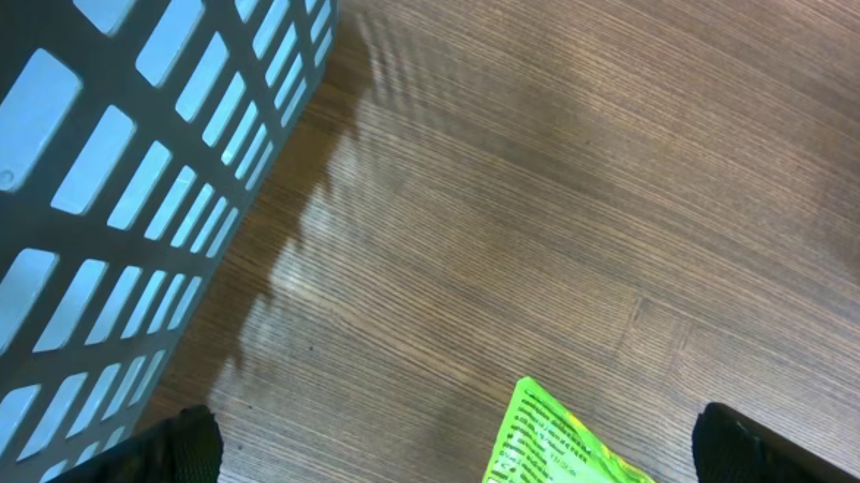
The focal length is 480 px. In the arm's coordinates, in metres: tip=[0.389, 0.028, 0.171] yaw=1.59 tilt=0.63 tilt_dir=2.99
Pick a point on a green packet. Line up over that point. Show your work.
Green packet: pixel (557, 480)
Where the gripper would land: (420, 371)
Gap right in the picture ≈ 0.072 m
Gap up in the picture ≈ -0.055 m
Picture right, in the arm's axes = (cos(yaw), sin(yaw)) = (cos(1.59), sin(1.59)) = (-0.019, 1.000)
Picture up, in the arm's axes = (-sin(yaw), cos(yaw)) = (-1.000, -0.019)
Move = gap right · picture right + gap up · picture up = 0.072 · (-0.019, 1.000) + (-0.055) · (-1.000, -0.019) = (0.054, 0.073) m
Target = tip + move = (0.389, 0.028) + (0.054, 0.073) = (0.443, 0.101) m
Distance to move = √(0.054² + 0.073²) = 0.091 m
Lined up before moving (within 0.02 m)? 0.091 ≥ 0.02, so no
